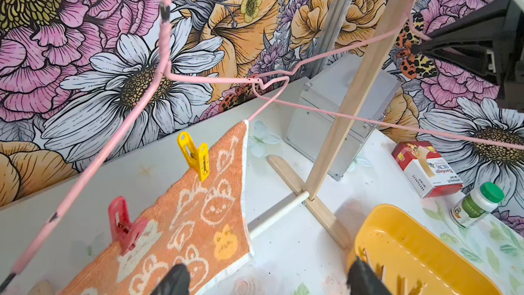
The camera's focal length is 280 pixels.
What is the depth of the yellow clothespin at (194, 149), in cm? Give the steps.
True size: about 4.7 cm
Edges: (186, 132), (208, 175)
Apparent size = sqrt((208 - 186)^2 + (175 - 132)^2) = 48 px
Depth = focal length * true size / apparent size = 280 * 4.7 / 48 = 27.4 cm
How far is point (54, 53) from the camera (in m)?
0.369
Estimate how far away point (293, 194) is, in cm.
57.4
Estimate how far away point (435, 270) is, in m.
0.515
